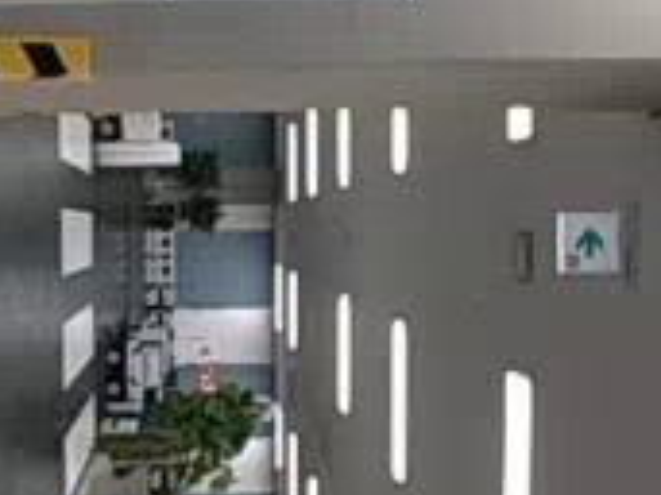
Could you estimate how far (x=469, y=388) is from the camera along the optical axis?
5159 mm

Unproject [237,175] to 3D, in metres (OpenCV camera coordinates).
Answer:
(-1.192, -0.897, 10.509)

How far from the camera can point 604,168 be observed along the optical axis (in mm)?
3523

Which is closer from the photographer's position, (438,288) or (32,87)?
(32,87)

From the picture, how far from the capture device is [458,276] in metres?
5.37

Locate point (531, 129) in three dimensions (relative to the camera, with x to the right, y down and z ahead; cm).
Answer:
(94.4, -56.7, 425.2)

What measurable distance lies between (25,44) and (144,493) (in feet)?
25.47

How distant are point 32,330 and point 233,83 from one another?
3593 mm

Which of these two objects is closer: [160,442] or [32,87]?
[32,87]

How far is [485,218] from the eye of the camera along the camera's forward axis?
193.32 inches

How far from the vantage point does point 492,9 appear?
7.290 feet

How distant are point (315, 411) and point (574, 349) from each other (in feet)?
19.58

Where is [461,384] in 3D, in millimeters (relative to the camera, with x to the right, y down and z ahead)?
(771, 836, 5264)

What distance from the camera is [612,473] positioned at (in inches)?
136.16

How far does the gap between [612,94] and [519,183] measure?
1.66 m

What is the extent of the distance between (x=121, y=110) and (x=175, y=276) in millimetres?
7796

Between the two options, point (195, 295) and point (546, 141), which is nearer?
point (546, 141)

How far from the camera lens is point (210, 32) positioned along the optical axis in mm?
2112

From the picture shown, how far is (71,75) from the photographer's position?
6.869 ft

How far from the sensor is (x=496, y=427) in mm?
4686

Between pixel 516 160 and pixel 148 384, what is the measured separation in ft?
20.44

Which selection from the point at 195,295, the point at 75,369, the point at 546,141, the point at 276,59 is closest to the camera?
the point at 276,59

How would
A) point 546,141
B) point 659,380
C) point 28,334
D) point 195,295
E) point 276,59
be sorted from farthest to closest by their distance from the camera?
point 195,295 > point 28,334 > point 546,141 > point 659,380 > point 276,59
